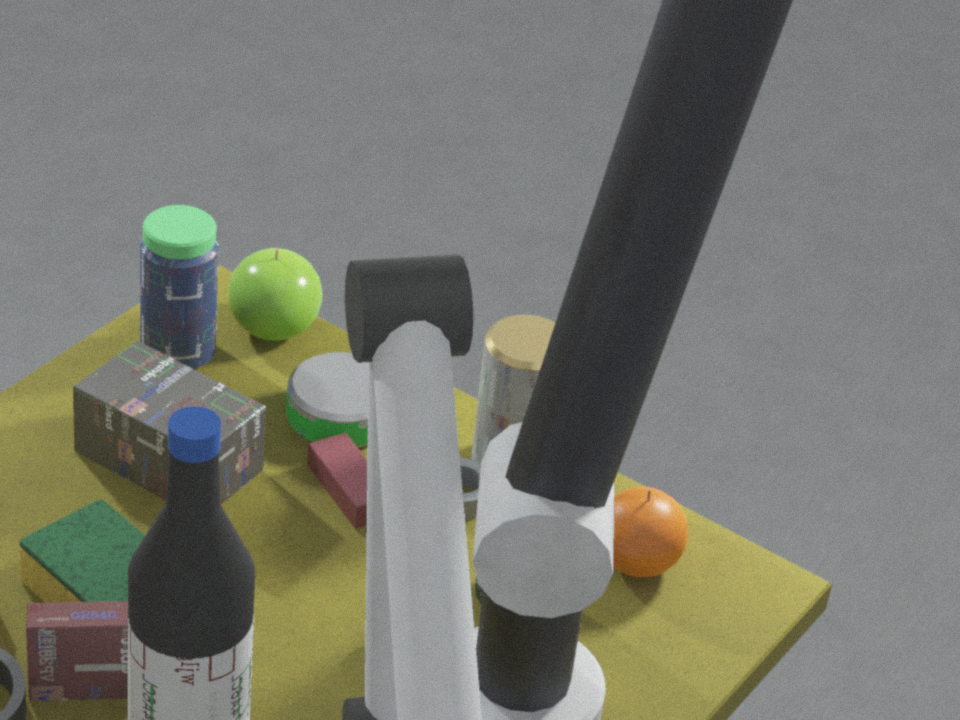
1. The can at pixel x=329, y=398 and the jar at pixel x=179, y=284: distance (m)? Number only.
0.15
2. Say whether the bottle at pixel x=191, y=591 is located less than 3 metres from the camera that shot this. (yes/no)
yes
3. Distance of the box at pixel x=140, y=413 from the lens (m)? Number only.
1.67
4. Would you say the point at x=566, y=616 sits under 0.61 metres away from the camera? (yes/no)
no
